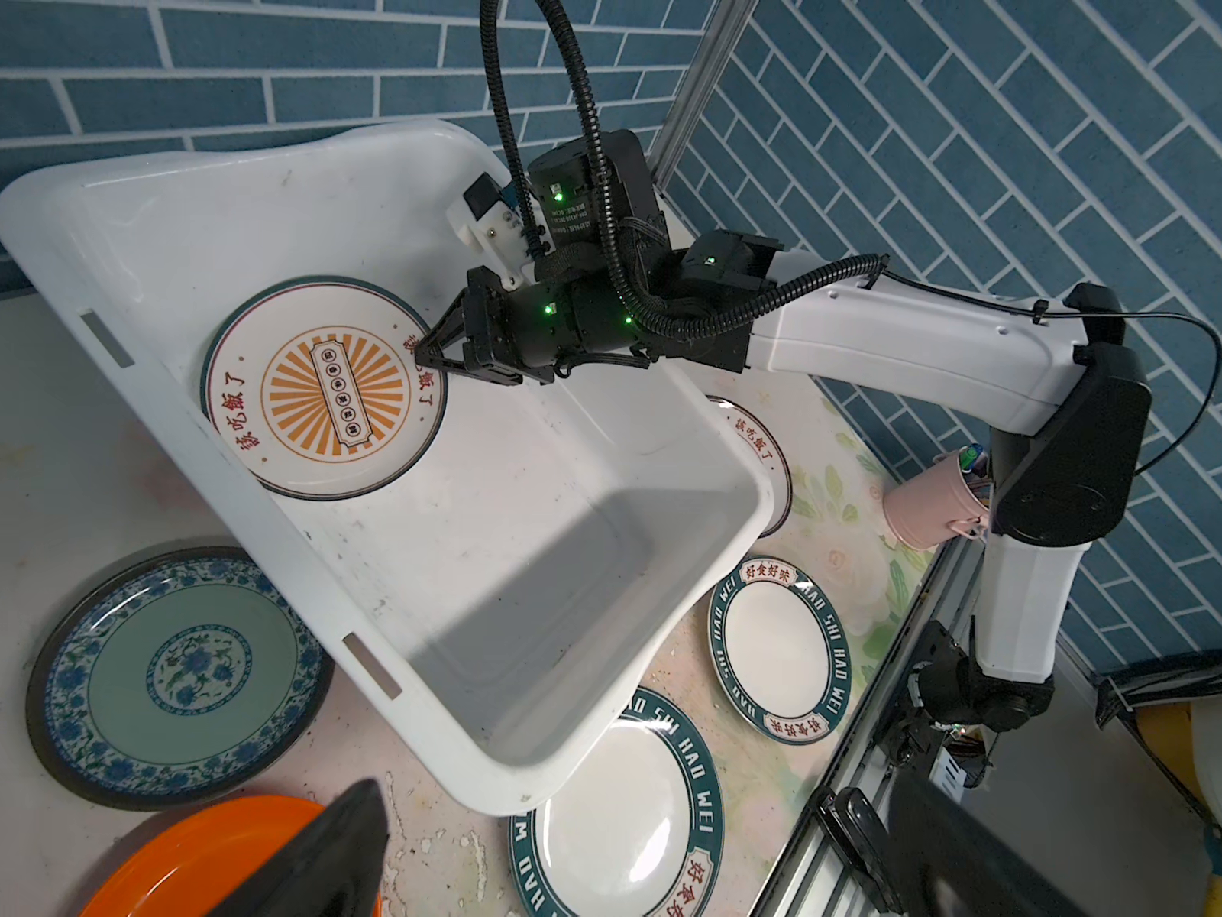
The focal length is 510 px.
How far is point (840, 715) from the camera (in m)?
0.527
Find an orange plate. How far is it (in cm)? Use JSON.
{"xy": [208, 851], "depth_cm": 29.8}
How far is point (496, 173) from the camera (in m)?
0.440
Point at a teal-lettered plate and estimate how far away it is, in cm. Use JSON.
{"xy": [779, 641], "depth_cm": 54.6}
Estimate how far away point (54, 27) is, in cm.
31.0
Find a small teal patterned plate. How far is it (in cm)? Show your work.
Location: (183, 673)
Opposite edges: (95, 590), (240, 783)
Span in the image = √((240 − 95)² + (783 − 590)²) = 241 px
Actual span ≈ 14.6 cm
Depth = focal length × actual span / span in the image = 510 × 14.6 / 241 = 30.9 cm
